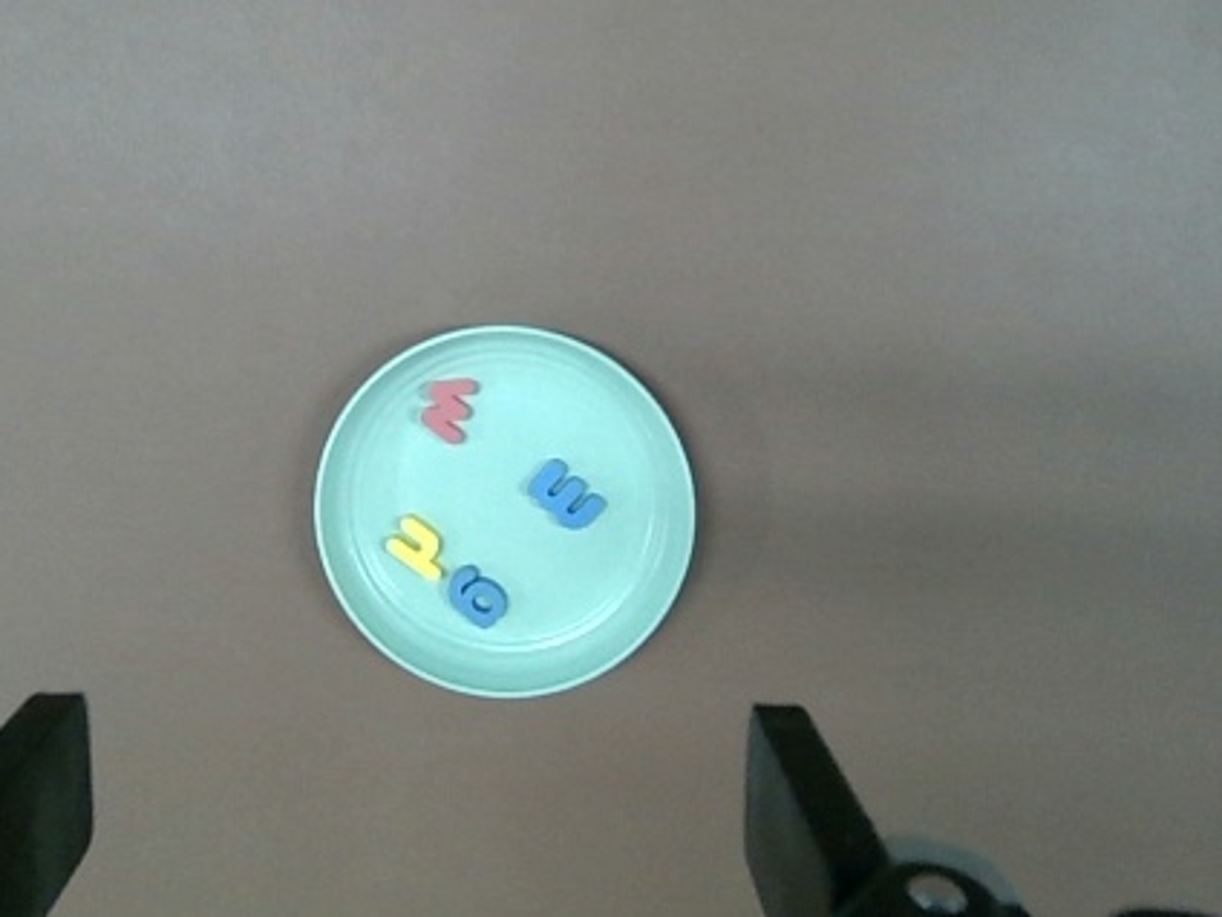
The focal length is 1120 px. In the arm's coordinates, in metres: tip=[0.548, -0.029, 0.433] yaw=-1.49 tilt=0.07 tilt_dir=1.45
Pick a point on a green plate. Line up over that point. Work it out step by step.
Green plate: pixel (505, 494)
Spot straight below the gripper: (527, 390)
Gap right in the image ≈ -0.013 m
Gap up in the image ≈ -0.056 m
Image right, in the arm's axes = (cos(yaw), sin(yaw)) = (cos(-1.49), sin(-1.49)) = (0.081, -0.997)
Image up, in the arm's axes = (-sin(yaw), cos(yaw)) = (0.997, 0.081)
Move = gap right * image right + gap up * image up = -0.013 * (0.081, -0.997) + (-0.056) * (0.997, 0.081) = (-0.057, 0.008) m
New position = tip + move = (0.548, -0.029) + (-0.057, 0.008) = (0.491, -0.021) m
Length of the move = sqrt((-0.057)^2 + 0.008^2) = 0.058 m
Lined up before moving (within 0.02 m)? 0.058 >= 0.02, so no
